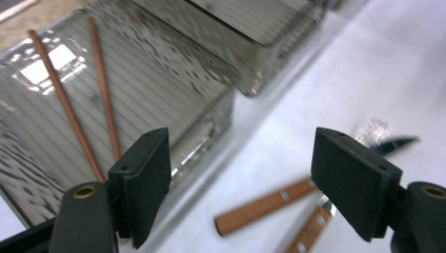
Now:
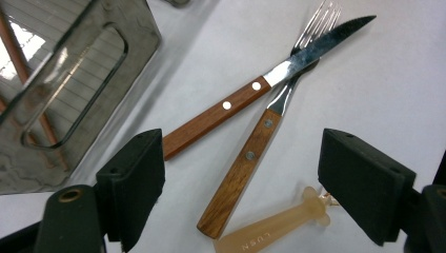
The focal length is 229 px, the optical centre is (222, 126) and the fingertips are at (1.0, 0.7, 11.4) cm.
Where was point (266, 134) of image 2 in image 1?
[317, 230]
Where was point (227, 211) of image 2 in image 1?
out of view
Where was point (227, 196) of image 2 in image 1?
out of view
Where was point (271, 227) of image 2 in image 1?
out of view
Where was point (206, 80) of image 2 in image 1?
[265, 166]
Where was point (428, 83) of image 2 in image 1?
out of view
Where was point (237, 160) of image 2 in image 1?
[288, 249]
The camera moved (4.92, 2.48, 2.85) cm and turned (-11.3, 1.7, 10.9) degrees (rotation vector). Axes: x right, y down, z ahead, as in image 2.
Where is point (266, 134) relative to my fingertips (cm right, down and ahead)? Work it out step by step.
In image 1: (317, 230)
Lens distortion: small
Corrected for the turn = (317, 230) rotated by (11.3, -1.7, -10.9) degrees = (316, 161)
Parallax in x = 316 - 266 = 50 px
Pixels from centre = 316 - 222 = 94 px
Depth = (focal length · move right - pixels from centre · move ahead) / parallax = (229 · 4.92 - 94 · 2.85) / 50 = (1126.68 - 267.9) / 50 = 858.78 / 50 = 17.2 cm
Right of the camera = (x - centre x) · depth / focal length = (266 - 222) · 17.2 / 229 = 3.3 cm
Down from the camera = (y - centre y) · depth / focal length = (134 - 126) · 17.2 / 229 = 0.6 cm
From the fingertips = (right, down, depth) - fingertips = (3.3, 0.6, 17.2) - (1.0, 0.7, 11.4) = (2.3, -0.1, 5.8) cm
If I closed now, would that point be between the fingertips? no
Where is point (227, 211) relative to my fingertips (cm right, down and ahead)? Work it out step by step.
In image 1: out of view, so can't triangulate
Depth by eye ≈ 15.5 cm
Right of the camera = (x - centre x) · depth / focal length = (227 - 222) · 15.5 / 229 = 0.3 cm
Down from the camera = (y - centre y) · depth / focal length = (211 - 126) · 15.5 / 229 = 5.8 cm
From the fingertips = (right, down, depth) - fingertips = (0.3, 5.8, 15.5) - (1.0, 0.7, 11.4) = (-0.7, 5.1, 4.1) cm
If I closed now, would that point be between the fingertips? no
